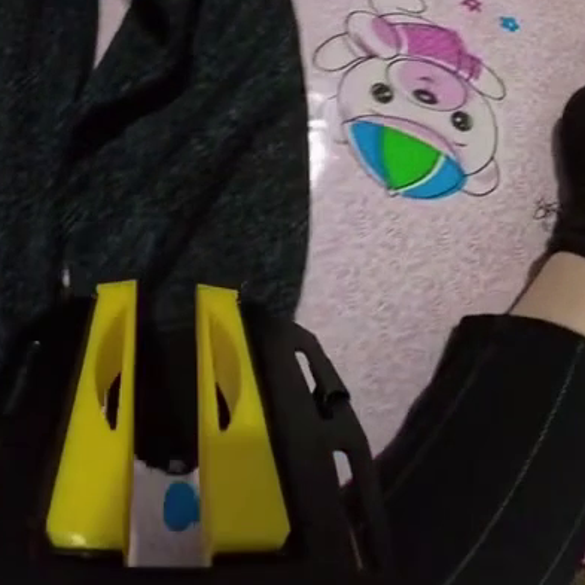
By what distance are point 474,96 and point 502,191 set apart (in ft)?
0.212

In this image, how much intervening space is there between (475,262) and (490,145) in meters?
0.077

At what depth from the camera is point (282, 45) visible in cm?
24.2

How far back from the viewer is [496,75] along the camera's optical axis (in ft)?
0.857

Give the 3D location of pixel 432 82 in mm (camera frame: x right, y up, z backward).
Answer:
(98, 133, -257)

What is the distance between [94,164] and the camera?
0.236 metres

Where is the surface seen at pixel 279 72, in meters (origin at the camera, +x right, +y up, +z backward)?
(-0.002, 0.133, -0.240)

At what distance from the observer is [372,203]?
0.818ft

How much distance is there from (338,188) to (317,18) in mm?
119

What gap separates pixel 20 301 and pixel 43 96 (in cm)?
14.6

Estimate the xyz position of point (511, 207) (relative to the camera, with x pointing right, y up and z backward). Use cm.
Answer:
(14.3, 5.2, -25.9)

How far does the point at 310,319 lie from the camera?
244 millimetres

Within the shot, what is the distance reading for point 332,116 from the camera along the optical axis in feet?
0.815

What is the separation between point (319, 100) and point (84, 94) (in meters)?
0.153

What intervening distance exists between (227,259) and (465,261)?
14.4 cm

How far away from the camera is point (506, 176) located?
0.850 feet

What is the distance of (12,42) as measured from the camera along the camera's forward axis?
0.235 m

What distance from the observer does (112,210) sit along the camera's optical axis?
9.10 inches
